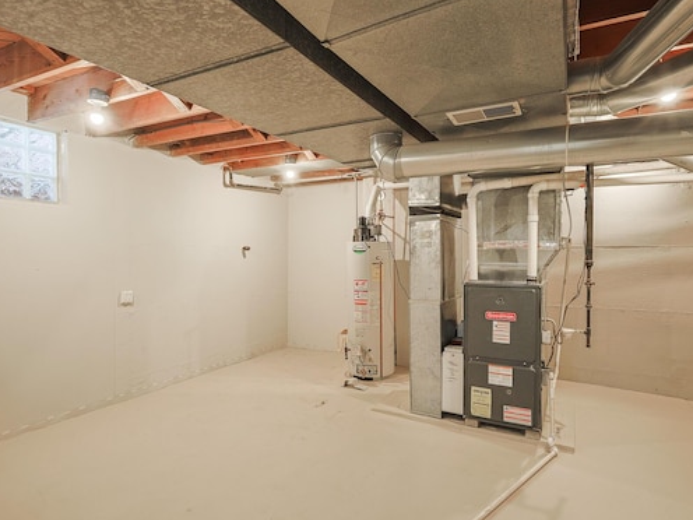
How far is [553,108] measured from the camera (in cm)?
207

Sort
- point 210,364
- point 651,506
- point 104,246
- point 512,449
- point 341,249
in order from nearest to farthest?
point 651,506
point 512,449
point 104,246
point 210,364
point 341,249

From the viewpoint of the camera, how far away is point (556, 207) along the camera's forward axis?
305 centimetres

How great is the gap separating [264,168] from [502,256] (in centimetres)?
261

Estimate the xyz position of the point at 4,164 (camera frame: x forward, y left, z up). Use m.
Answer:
(2.77, 2.40, 0.67)

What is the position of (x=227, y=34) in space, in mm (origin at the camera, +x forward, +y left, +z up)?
(1351, 406, 765)

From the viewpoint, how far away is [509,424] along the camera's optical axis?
286 centimetres

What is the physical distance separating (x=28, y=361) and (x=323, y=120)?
2.71 meters

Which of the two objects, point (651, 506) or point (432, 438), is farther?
point (432, 438)

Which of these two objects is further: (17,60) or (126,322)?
(126,322)

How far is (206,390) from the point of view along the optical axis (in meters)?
3.77

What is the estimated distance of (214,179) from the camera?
445 cm

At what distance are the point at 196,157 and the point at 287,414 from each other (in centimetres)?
275

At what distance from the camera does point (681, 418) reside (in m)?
3.13

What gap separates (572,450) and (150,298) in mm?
3622

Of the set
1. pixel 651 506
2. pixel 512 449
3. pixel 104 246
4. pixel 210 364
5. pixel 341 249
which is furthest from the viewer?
pixel 341 249

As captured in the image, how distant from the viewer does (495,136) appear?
7.22ft

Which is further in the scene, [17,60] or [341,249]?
[341,249]

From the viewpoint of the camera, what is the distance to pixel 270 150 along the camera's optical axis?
3.88 m

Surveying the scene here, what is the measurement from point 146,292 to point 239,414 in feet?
4.82

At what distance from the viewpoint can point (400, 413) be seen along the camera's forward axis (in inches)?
129

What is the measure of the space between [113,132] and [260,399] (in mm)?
2568

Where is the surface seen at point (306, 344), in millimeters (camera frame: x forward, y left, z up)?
(5463, 548, -1162)
